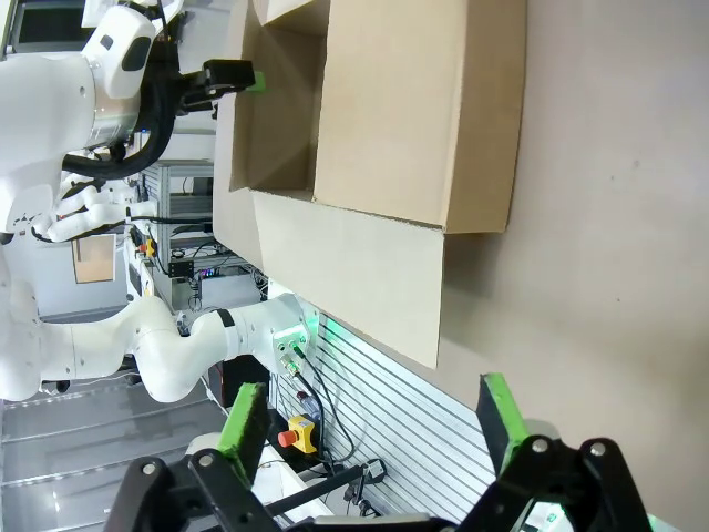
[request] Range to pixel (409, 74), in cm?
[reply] Roughly 28.5 cm.
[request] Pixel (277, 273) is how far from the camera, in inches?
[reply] I'd say 22.5 in.
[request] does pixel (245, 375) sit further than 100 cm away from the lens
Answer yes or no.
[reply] Yes
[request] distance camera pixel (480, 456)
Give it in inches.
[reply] It's about 23.3 in away.
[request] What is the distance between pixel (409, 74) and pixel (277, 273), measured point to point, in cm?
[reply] I'd say 35.9 cm.
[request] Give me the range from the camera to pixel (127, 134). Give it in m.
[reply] Maybe 0.306 m.
